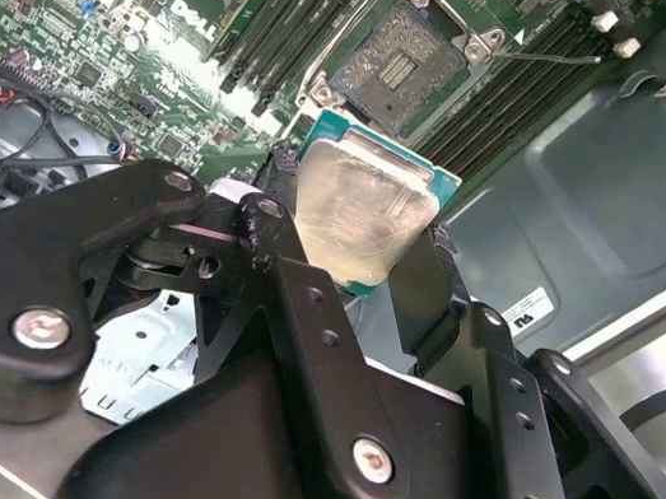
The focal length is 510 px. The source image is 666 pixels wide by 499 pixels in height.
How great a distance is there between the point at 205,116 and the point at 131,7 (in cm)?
6.8

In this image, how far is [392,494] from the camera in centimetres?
6.1

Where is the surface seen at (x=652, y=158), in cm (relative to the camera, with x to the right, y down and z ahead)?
(14.6, -4.2, 23.3)

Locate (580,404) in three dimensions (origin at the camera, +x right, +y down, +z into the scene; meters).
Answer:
(0.050, 0.032, 0.104)

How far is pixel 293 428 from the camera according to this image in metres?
0.07

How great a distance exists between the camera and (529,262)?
0.25 m

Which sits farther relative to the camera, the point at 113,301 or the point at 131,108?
the point at 131,108

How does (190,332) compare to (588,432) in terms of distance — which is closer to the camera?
(588,432)

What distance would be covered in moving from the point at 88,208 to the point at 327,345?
0.05m

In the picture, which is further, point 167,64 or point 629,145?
point 167,64

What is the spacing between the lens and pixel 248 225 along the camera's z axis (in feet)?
0.34

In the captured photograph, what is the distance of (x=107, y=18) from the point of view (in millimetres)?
261

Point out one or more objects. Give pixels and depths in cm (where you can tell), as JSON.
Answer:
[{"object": "thin wire locking lever", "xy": [545, 57]}, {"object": "cpu", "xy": [361, 208], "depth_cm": 14.4}]

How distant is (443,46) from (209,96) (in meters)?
0.13

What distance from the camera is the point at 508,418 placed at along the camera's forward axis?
0.278 feet

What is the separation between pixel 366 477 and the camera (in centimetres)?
6.1

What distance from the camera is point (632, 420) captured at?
337 mm

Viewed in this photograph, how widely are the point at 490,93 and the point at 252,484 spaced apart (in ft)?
0.89
